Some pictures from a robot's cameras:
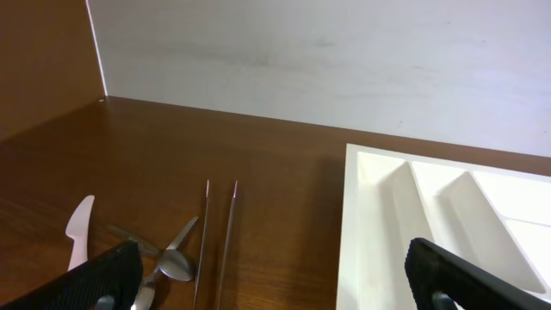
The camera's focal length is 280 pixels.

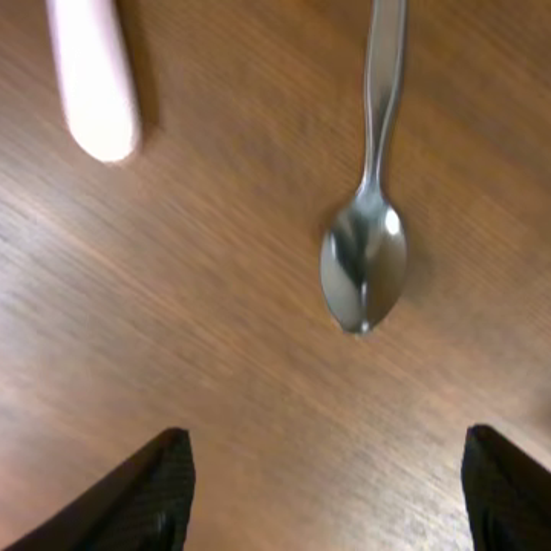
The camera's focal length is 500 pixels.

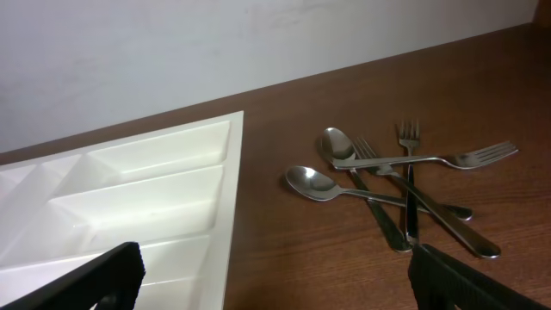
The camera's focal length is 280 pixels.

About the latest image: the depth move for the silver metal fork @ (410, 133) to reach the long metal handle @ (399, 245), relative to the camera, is closer
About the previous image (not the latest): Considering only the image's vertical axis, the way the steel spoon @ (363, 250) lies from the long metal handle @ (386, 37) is down.
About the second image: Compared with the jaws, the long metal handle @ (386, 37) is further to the right in the image.
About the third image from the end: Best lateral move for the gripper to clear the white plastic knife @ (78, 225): right.
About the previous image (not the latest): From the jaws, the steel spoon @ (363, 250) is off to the right as seen in the photo.
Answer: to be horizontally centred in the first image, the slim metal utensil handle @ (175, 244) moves right.
